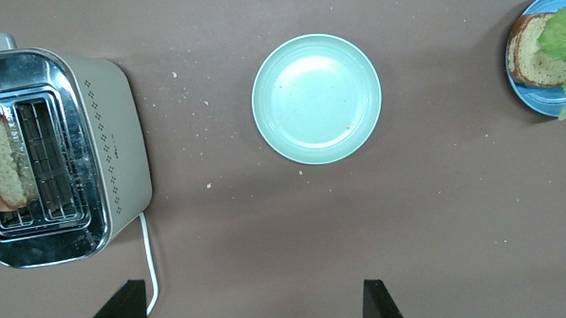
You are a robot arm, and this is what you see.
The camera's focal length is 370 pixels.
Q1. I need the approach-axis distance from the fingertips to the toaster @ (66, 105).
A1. Estimated 24.7 cm.

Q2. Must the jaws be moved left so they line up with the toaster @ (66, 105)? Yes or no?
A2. yes

